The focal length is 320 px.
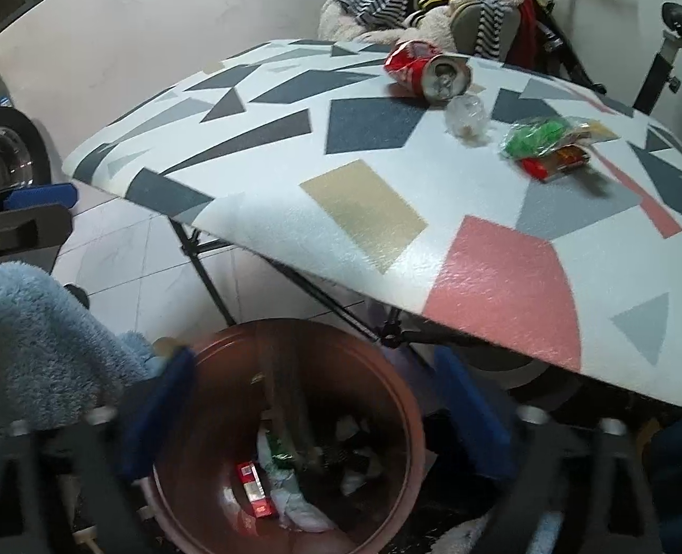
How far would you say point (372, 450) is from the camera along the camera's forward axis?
0.361 metres

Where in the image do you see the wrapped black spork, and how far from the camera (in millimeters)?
(288, 399), 424 millimeters

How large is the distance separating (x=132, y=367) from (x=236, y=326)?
145mm

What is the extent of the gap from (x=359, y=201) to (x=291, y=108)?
0.183m

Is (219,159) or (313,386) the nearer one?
(219,159)

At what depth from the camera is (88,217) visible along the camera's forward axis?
1.088 meters

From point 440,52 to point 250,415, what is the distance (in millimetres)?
529

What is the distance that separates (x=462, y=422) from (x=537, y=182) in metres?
0.180

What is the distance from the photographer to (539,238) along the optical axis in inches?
6.28

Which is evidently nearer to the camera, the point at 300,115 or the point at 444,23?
the point at 300,115

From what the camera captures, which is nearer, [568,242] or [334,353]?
[568,242]

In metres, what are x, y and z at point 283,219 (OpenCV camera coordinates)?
(-0.033, -0.034, 0.186)

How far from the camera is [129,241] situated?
37.32 inches

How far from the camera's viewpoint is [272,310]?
2.452 ft

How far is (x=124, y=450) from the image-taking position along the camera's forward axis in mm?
60

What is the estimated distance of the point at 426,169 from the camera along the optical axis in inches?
8.18

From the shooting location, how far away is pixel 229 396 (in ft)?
1.207

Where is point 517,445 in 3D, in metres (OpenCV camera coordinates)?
(0.047, 0.044, 0.068)
